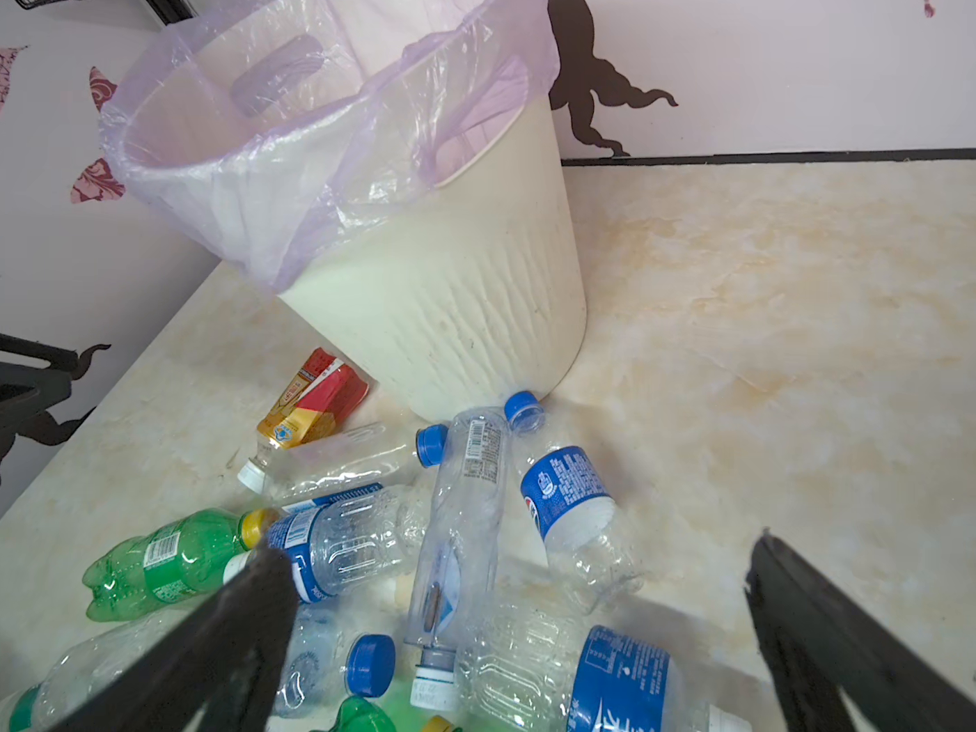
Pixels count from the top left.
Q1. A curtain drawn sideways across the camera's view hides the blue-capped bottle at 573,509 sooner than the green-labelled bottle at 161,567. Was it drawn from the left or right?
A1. Right.

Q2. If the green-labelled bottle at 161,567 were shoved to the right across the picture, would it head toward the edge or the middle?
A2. The middle.

